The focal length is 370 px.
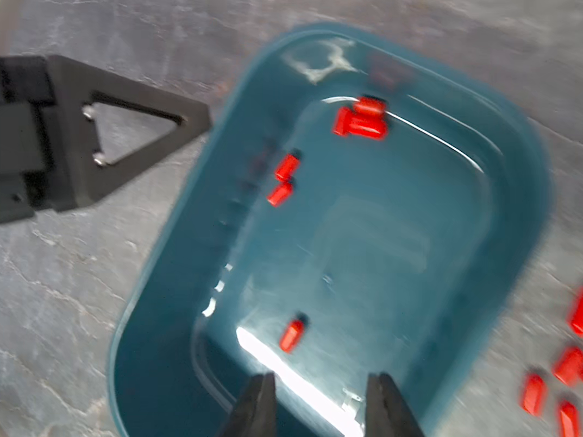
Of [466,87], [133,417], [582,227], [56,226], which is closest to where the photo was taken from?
[466,87]

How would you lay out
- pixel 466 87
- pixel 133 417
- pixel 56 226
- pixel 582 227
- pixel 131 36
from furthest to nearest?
pixel 56 226, pixel 131 36, pixel 133 417, pixel 582 227, pixel 466 87

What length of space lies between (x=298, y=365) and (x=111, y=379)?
0.364 ft

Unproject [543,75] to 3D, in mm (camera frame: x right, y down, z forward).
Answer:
(146, -77, 197)

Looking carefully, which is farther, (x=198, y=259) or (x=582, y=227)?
(x=198, y=259)

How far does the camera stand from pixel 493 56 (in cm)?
20.7

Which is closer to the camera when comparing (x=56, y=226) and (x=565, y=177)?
(x=565, y=177)

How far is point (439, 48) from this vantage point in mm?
219

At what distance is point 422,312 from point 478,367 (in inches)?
1.57

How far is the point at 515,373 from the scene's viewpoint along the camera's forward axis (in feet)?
0.654

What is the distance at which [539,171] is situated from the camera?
14.3 cm

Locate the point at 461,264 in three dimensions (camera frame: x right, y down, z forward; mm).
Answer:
(99, 24, 207)

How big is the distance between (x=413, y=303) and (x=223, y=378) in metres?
0.140

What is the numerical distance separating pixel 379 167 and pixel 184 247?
0.430ft

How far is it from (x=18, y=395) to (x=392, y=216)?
35.9 centimetres

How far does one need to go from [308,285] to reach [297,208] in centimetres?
4.8

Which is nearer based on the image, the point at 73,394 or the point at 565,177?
the point at 565,177

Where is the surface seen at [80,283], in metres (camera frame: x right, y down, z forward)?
(-0.177, 0.050, 0.328)

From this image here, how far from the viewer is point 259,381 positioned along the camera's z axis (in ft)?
0.321

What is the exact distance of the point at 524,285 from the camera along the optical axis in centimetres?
19.8

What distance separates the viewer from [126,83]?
0.186m

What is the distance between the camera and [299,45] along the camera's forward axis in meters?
0.195

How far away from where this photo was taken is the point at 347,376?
23.3 centimetres
